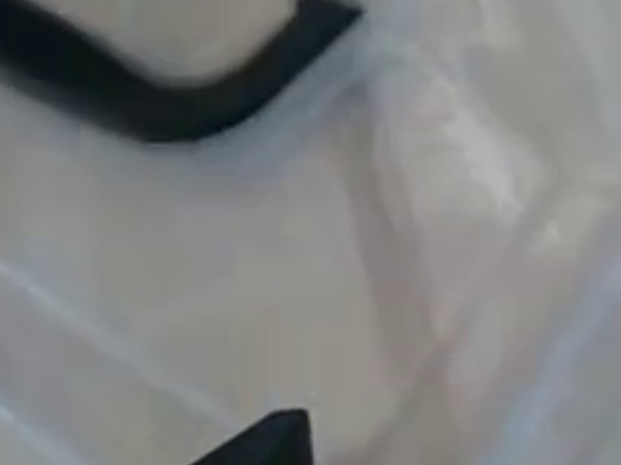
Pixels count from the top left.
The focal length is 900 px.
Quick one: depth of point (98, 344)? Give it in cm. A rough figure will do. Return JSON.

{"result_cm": 15}

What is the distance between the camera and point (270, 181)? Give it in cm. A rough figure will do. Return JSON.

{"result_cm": 16}

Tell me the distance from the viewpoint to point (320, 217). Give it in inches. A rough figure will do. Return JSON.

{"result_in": 6}

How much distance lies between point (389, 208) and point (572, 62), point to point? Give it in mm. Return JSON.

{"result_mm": 41}

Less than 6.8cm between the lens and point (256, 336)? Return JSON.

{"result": false}

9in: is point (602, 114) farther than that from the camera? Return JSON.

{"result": false}

